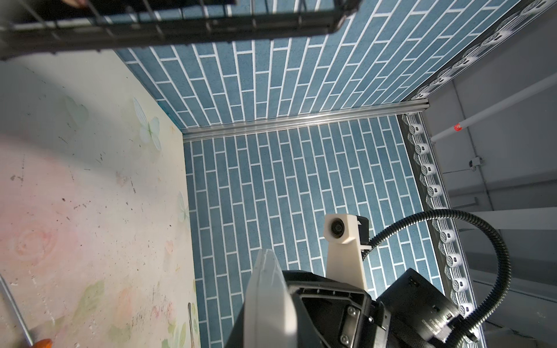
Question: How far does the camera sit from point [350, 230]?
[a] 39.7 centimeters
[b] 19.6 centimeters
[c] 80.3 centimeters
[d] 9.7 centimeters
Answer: [b] 19.6 centimeters

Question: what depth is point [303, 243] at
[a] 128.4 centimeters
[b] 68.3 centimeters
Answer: [b] 68.3 centimeters

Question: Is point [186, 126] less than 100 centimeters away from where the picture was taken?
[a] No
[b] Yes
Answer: [b] Yes

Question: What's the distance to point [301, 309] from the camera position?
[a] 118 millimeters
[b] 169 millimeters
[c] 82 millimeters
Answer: [c] 82 millimeters

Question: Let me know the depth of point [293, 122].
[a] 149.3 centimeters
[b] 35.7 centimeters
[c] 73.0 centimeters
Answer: [c] 73.0 centimeters

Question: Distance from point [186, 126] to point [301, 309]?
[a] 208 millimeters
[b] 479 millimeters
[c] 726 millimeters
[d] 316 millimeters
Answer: [c] 726 millimeters

